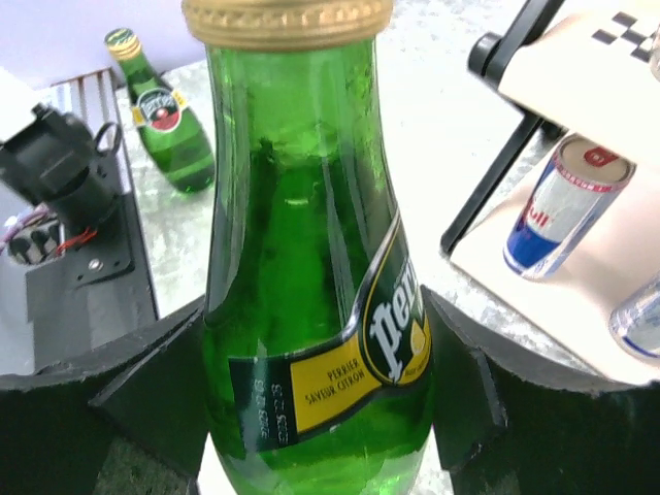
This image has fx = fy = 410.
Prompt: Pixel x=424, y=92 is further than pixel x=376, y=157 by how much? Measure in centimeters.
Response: 47.7

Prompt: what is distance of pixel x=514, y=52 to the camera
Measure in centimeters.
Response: 23.4

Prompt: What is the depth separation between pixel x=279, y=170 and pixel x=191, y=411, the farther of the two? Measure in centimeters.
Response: 3.1

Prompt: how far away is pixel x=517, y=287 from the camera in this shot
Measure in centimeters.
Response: 37.6

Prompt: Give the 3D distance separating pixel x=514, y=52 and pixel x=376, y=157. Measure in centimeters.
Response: 20.0

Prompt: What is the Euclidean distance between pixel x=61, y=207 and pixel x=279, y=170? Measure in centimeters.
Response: 44.9

